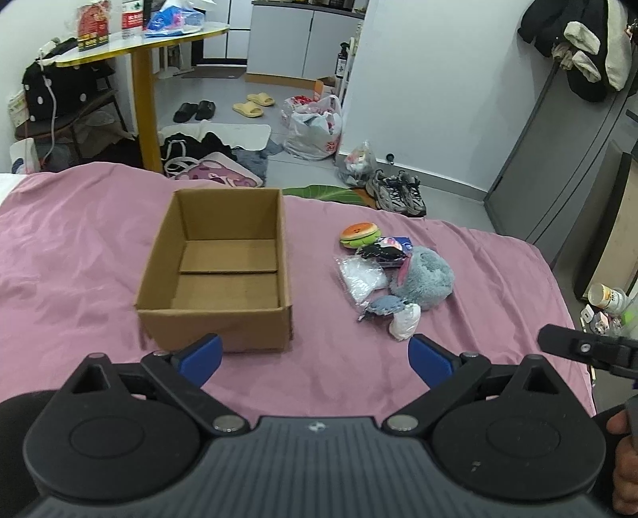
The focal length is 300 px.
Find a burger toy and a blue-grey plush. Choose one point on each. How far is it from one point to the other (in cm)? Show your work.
Burger toy: pixel (359, 234), depth: about 41.2 cm
Blue-grey plush: pixel (428, 281), depth: about 35.3 cm
Offset across the image: about 10.2 cm
Depth offset = 41.2 - 35.3 = 5.9 cm
Distance = sqrt(offset across the image^2 + depth offset^2) = sqrt(10.2^2 + 5.9^2) = 11.8 cm
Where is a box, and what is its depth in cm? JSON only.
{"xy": [215, 274], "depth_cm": 36.8}
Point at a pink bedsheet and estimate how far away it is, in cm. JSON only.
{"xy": [78, 229], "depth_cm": 37.0}
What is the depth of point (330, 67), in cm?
188.2
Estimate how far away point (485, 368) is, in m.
0.081
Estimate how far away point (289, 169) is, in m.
1.278
